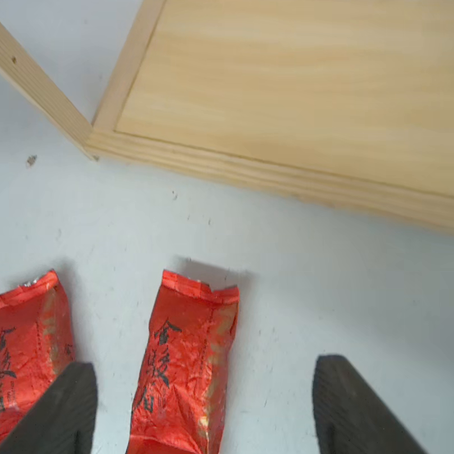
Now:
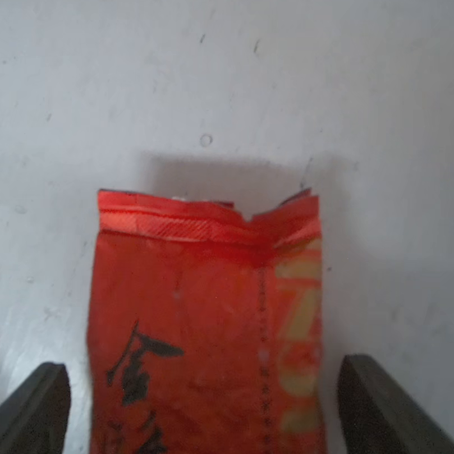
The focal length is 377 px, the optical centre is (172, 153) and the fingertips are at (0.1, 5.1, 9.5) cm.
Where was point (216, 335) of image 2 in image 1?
[194, 329]
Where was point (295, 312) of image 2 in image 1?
[221, 326]
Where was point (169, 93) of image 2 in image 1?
[175, 240]
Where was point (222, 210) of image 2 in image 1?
[204, 286]
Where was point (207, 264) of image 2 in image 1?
[195, 304]
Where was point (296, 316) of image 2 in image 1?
[221, 327]
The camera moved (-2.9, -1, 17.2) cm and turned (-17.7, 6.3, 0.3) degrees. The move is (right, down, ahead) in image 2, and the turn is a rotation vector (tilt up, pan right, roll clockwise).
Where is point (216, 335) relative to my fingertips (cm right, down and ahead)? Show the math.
Same point in image 1: (194, 329)
Lens distortion: small, but non-square pixels can throw off triangulation
Depth ≈ 8.2 cm
Right of the camera ≈ 0.9 cm
Down from the camera ≈ 3.7 cm
From the fingertips = (right, down, depth) - fingertips = (0.9, 3.7, 8.2) - (0.1, 5.1, 9.5) = (0.8, -1.4, -1.3) cm
Between the fingers? no
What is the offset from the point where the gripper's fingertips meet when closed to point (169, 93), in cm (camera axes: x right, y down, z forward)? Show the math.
Same point in image 1: (175, 240)
Lens distortion: small
Corrected for the turn = (175, 240) rotated by (17.7, -6.3, -0.3) degrees = (134, 122)
Disparity in x = 134 - 169 = -35 px
Pixels from centre = 134 - 172 = -38 px
Depth = (focal length × move right - pixels from centre × move ahead) / disparity = (377 × (-2.9) - (-38) × 17.2) / (-35) = (-1093.3 - (-653.6)) / (-35) = -439.7 / (-35) = 12.6 cm
Right of the camera ≈ -0.1 cm
Down from the camera ≈ -1.8 cm
From the fingertips = (right, down, depth) - fingertips = (-0.1, -1.8, 12.6) - (0.1, 5.1, 9.5) = (-0.2, -6.9, 3.1) cm
Between the fingers? no
